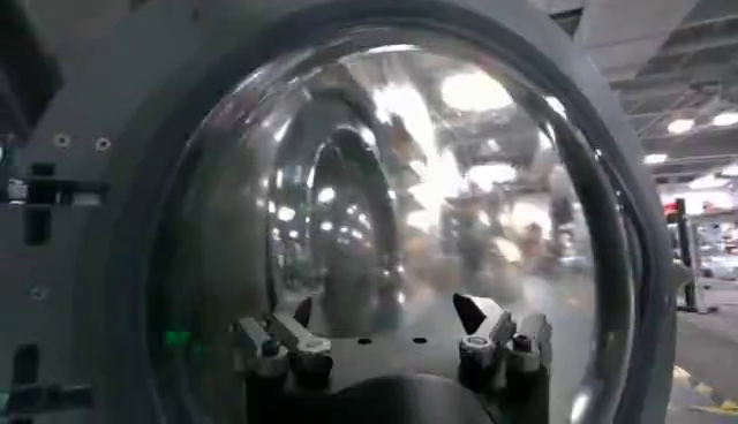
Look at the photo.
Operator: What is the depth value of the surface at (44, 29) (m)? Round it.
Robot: 0.24m
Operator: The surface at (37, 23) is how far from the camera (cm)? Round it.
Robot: 23cm
